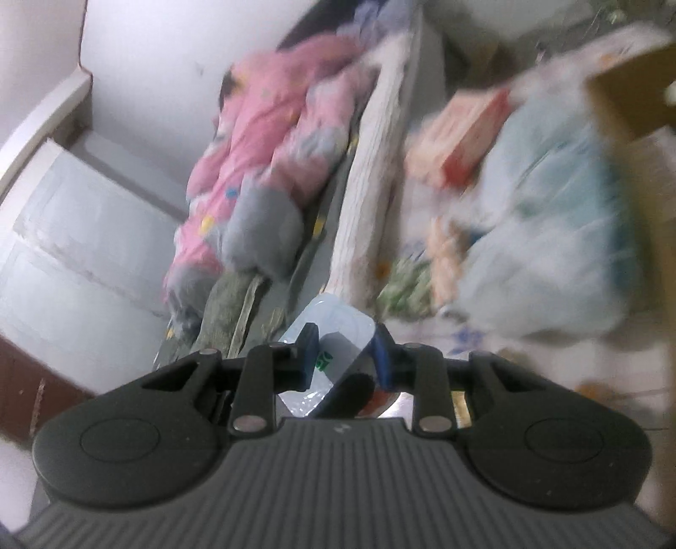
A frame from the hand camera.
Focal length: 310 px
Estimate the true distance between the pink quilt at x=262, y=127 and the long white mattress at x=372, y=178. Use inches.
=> Roughly 36.3 in
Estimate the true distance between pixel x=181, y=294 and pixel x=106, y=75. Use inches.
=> Roughly 115.9 in
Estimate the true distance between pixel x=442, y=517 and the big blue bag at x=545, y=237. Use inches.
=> Roughly 8.2 in
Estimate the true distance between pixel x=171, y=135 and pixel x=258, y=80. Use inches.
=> Roughly 82.7 in
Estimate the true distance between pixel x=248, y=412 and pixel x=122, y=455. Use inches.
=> Roughly 1.2 in
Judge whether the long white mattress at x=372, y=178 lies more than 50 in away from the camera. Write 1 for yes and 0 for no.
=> 0
